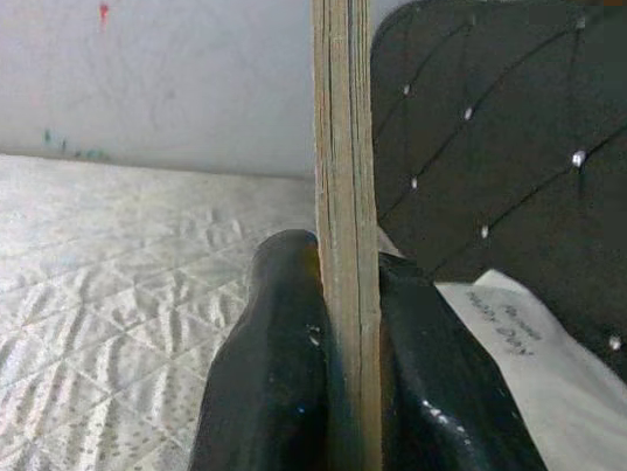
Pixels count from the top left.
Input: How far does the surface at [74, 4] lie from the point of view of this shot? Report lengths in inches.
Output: 45.0 inches
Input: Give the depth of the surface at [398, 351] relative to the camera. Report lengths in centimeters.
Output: 6.2 centimeters
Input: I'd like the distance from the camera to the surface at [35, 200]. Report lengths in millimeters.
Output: 1027 millimeters
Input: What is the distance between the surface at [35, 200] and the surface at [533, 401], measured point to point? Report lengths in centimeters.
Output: 102.0 centimeters
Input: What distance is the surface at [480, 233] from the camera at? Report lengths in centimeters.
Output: 82.9 centimeters
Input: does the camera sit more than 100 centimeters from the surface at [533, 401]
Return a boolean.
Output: false
